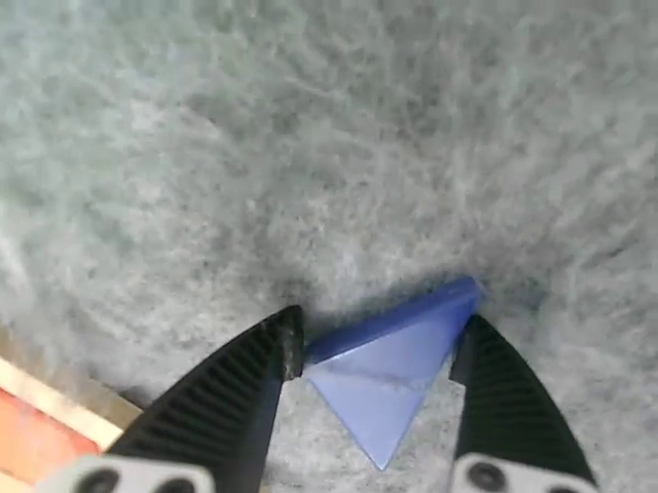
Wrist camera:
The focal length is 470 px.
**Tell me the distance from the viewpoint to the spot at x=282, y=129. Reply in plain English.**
The camera is 9.1 centimetres from the spot at x=282, y=129.

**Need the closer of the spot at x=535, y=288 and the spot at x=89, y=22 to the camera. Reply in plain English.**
That would be the spot at x=89, y=22.

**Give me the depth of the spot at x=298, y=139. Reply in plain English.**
Approximately 9.1 centimetres.

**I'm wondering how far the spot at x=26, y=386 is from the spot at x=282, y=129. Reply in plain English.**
9.0 centimetres or so.

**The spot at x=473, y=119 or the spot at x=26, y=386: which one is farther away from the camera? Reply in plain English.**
The spot at x=26, y=386 is the more distant one.

